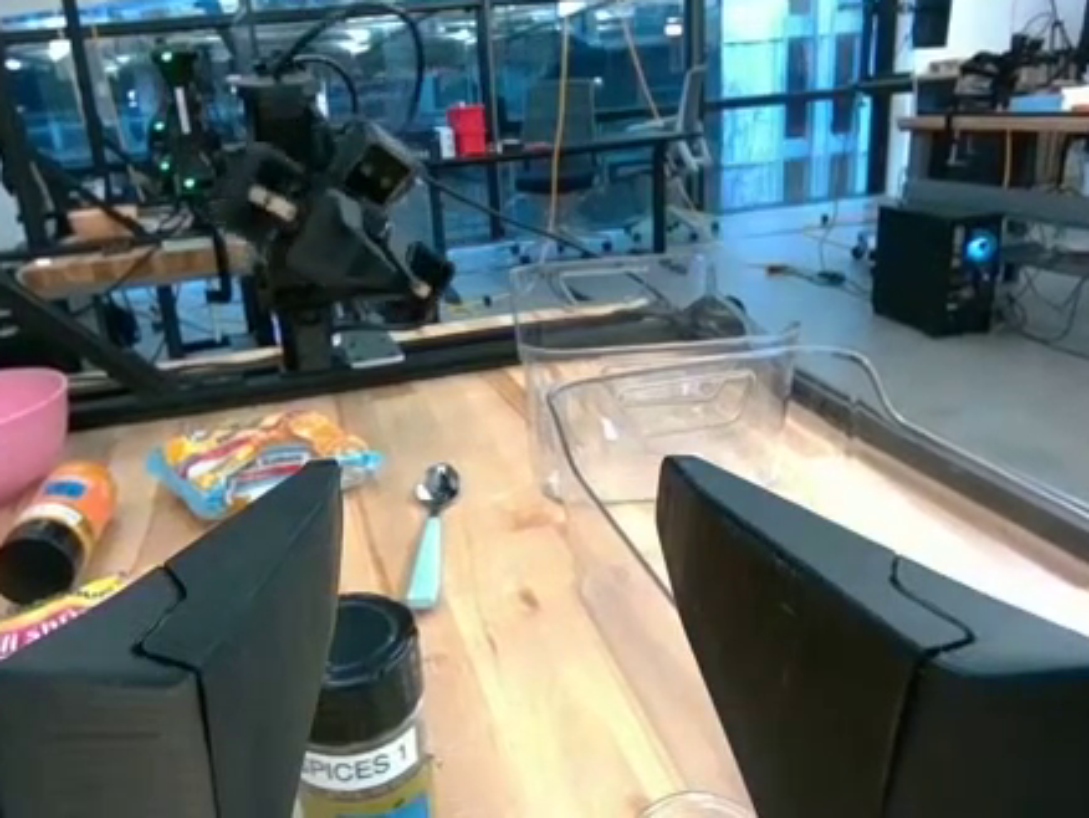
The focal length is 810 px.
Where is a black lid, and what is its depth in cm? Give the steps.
Position in the image: (371, 694)
Endpoints: (361, 739), (390, 600)
Apparent size = √((390 - 361)² + (739 - 600)²) = 142 px
Real size ≈ 4.0 cm
Distance from the camera = focal length × real size / apparent size = 810 × 4.0 / 142 = 22.8 cm
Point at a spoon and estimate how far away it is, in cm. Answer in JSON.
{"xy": [436, 493], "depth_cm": 54.2}
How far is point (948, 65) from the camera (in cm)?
353.1
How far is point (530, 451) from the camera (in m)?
0.60
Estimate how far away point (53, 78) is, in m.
4.27
